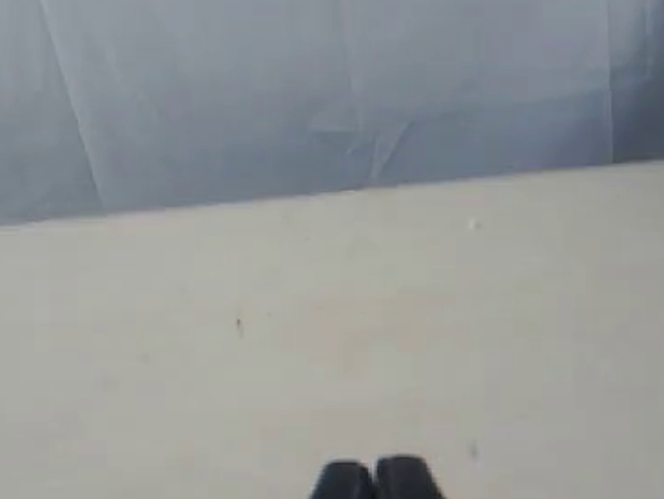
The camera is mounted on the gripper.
Of point (x=196, y=225) and point (x=557, y=124), the one sitting further away is point (x=557, y=124).
In this image, the depth of point (x=612, y=49) is roughly 77.0 cm.
Comparing point (x=554, y=287) with point (x=231, y=418), the nearer to the camera is point (x=231, y=418).
Point (x=463, y=331) has a depth from the camera of 50.7 cm.
Taking depth into account, point (x=196, y=225) and point (x=557, y=124) are 34.2 cm apart.
